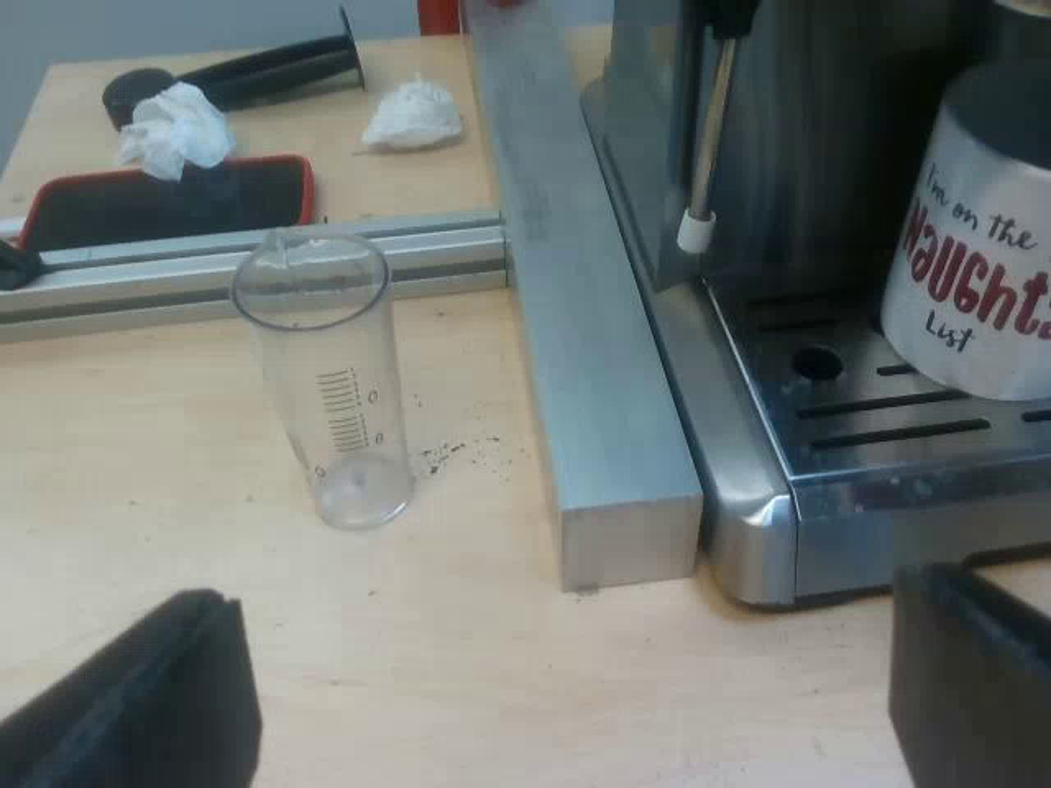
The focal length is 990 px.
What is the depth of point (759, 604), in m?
0.369
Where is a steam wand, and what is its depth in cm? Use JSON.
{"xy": [703, 148], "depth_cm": 36.5}
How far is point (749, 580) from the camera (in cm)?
35.2
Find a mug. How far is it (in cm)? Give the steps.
Location: (977, 279)
Edge pixels: (965, 74), (965, 391)
Apparent size = 391 − 74 = 317 px
Actual size ≈ 11.0 cm
Depth = focal length × actual size ÷ apparent size = 990 × 11.0 ÷ 317 = 34.4 cm
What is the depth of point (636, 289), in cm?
42.2
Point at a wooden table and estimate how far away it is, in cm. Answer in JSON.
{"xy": [148, 493], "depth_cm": 41.2}
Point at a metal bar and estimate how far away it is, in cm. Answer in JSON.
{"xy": [575, 329], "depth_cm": 40.6}
